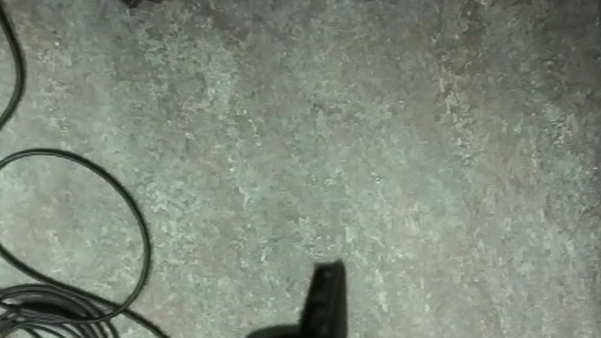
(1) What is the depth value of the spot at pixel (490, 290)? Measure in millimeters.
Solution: 888 millimeters
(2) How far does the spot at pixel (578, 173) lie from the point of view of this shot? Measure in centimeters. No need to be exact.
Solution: 84 centimeters
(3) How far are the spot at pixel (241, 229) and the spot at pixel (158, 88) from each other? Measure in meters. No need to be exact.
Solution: 0.24 meters
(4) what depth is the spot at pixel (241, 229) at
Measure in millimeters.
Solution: 940 millimeters
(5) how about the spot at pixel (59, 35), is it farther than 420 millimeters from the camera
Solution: Yes
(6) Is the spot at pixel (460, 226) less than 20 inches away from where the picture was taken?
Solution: No
